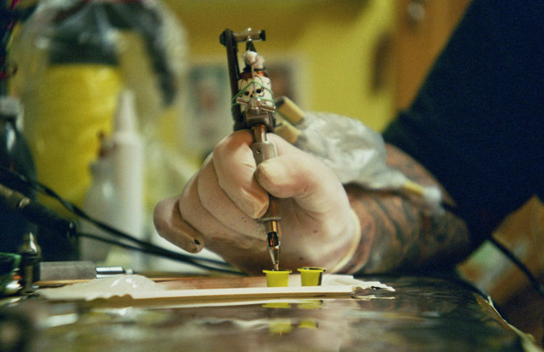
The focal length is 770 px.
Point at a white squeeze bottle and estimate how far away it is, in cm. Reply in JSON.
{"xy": [128, 173], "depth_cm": 75.5}
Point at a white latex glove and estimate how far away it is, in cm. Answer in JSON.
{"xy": [247, 200], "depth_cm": 43.0}
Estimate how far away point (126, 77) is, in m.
0.999
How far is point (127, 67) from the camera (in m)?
1.005
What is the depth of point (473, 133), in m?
0.623
